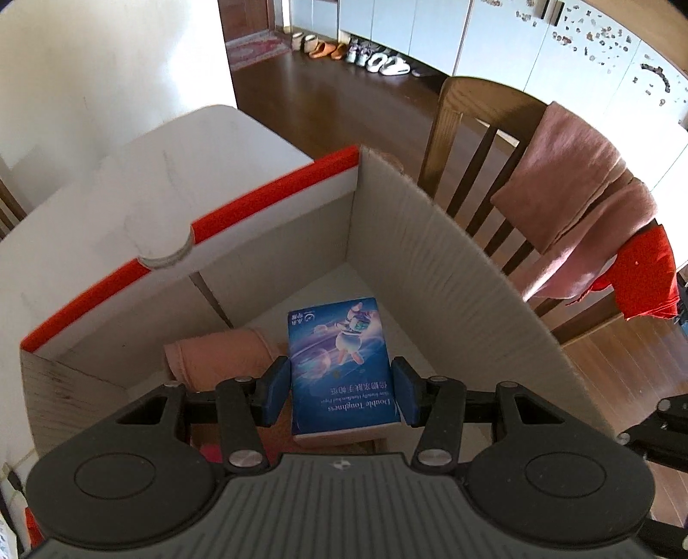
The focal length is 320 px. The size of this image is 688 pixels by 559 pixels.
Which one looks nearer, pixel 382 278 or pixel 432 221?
pixel 432 221

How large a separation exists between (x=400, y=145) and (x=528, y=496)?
159.4 centimetres

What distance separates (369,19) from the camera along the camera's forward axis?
5.127 feet

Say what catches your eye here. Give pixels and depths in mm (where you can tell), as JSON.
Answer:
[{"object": "blue tissue pack", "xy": [339, 357], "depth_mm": 146}, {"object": "open cardboard box", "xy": [430, 240], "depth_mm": 145}, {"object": "pink cloth", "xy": [214, 357], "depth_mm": 154}, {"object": "red cloth", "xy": [645, 275]}, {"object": "wooden chair", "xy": [473, 112], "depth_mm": 408}, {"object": "white table", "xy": [128, 181], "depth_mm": 285}]

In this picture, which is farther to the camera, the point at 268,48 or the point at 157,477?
the point at 268,48

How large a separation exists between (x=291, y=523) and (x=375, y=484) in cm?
1.9

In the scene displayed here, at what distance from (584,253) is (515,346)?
1.218 feet

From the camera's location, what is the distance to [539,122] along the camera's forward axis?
14.13 inches

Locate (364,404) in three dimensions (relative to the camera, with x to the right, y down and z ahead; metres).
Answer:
(0.010, 0.050, 0.132)

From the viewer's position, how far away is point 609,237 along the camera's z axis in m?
0.32

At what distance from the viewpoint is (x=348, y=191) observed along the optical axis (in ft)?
0.54

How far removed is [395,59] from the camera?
1698 mm

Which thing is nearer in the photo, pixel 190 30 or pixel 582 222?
pixel 582 222

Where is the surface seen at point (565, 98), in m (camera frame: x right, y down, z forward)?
(1.056, -0.886, 1.039)

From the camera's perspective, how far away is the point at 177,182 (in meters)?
0.28

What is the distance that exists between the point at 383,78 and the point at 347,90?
313 millimetres

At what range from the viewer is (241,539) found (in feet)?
0.13

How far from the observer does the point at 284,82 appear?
5.633ft
